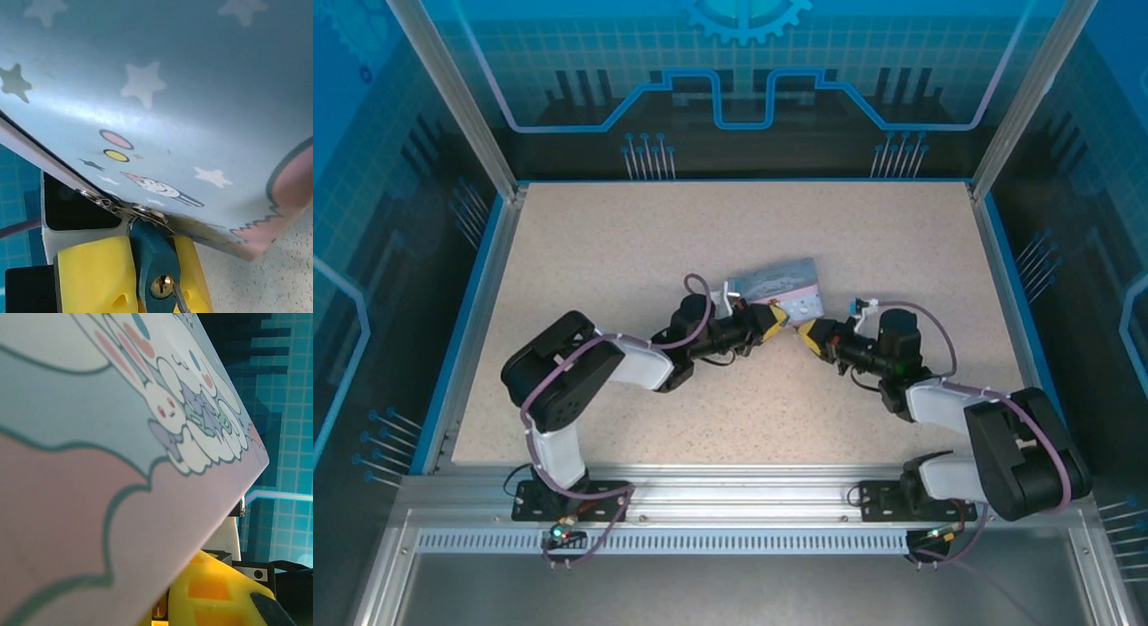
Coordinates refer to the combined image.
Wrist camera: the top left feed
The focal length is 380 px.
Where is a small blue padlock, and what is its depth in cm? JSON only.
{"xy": [153, 257], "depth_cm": 11.4}
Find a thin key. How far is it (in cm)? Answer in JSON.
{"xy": [184, 308], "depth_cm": 12.9}
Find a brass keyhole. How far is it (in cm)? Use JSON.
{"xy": [162, 285], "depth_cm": 12.0}
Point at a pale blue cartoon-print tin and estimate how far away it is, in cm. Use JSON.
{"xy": [176, 83], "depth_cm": 6.1}
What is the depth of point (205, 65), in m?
0.059
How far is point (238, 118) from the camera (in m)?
0.061
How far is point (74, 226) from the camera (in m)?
0.200
